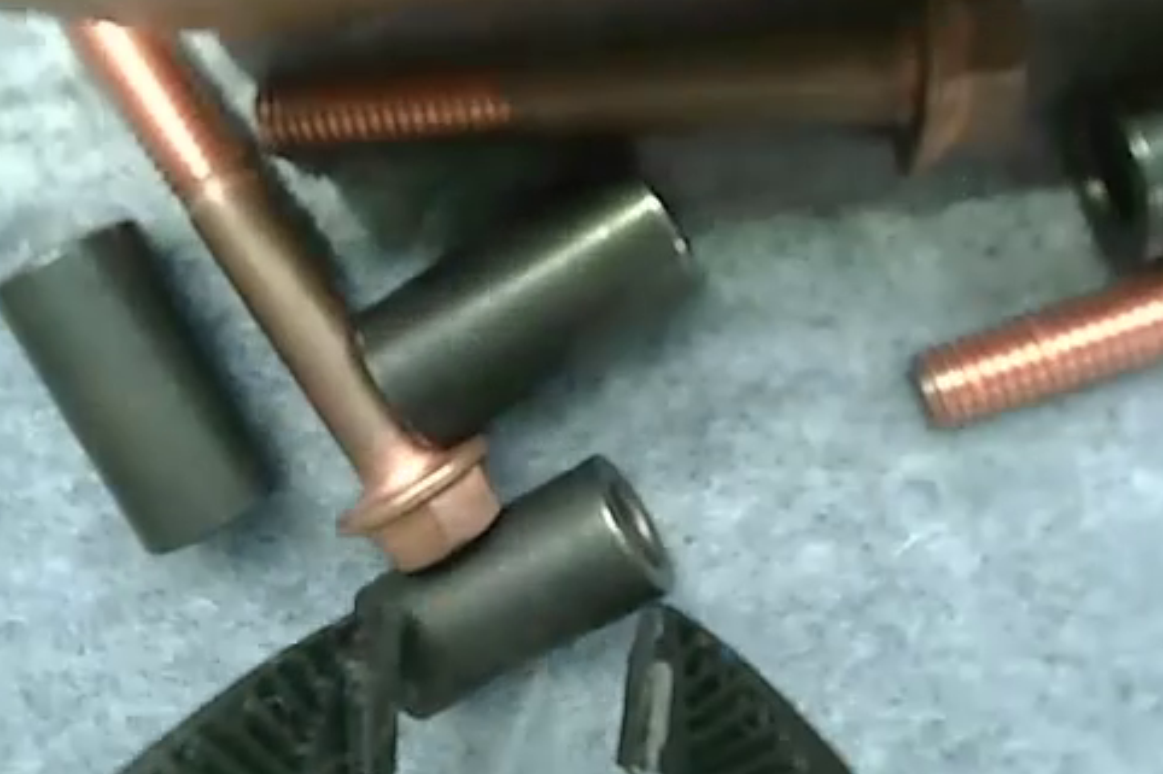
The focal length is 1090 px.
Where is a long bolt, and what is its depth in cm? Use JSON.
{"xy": [259, 268], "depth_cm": 11.6}
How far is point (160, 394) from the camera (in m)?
0.115
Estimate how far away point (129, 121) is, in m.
0.114
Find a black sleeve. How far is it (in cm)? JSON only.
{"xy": [510, 560], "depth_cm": 11.9}
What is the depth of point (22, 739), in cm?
14.8
